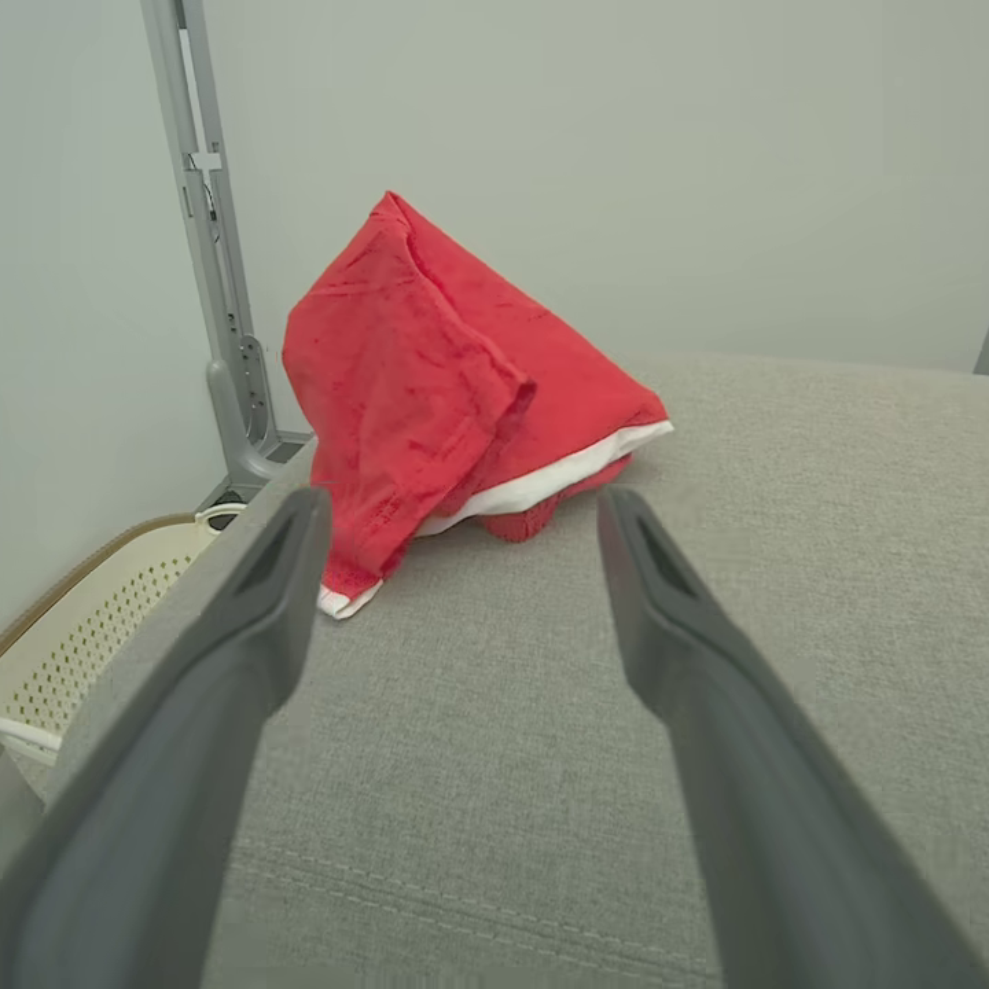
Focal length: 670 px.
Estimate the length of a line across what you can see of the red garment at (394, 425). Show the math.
Actual span ≈ 16.3 cm
Endpoints: (285, 337), (530, 535)
Span in the image = √((530 − 285)² + (535 − 337)²) = 315 px
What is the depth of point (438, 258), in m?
0.33
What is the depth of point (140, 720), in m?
0.07
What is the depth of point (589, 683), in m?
0.27
